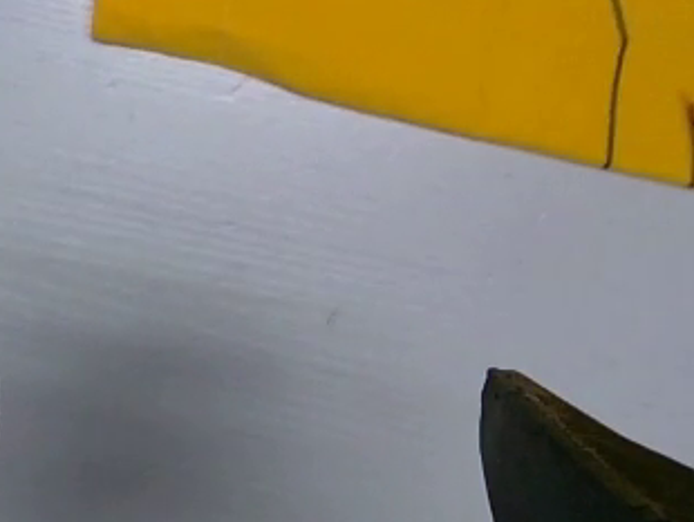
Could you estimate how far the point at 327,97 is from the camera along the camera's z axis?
0.295m

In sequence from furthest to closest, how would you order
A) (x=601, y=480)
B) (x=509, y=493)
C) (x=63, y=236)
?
(x=63, y=236)
(x=509, y=493)
(x=601, y=480)

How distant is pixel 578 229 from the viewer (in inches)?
12.60

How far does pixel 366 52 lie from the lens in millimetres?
295

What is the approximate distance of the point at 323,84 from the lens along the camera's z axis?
29.4 centimetres

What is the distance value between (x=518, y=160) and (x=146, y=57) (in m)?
0.131

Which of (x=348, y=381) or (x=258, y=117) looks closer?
(x=258, y=117)

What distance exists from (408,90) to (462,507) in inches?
6.03

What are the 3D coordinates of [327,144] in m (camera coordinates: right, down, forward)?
(-0.007, -0.039, 0.299)

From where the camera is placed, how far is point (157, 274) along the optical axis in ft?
0.970

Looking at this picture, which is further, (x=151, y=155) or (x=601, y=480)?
(x=151, y=155)

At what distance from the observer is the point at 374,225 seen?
0.307 metres

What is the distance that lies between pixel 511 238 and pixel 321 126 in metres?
0.078

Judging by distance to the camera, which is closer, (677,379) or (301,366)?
(301,366)

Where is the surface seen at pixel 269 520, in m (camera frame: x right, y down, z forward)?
(-0.028, 0.095, 0.317)

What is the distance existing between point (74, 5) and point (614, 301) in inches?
8.39

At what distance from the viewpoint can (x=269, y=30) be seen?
28.8cm

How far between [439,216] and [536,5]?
0.252ft

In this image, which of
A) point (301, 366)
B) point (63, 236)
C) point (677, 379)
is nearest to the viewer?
point (63, 236)

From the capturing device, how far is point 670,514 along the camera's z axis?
0.285 feet

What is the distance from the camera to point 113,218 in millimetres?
290

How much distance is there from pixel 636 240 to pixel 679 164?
0.098 feet

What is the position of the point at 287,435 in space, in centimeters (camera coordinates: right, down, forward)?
(-2.2, 6.3, 31.3)
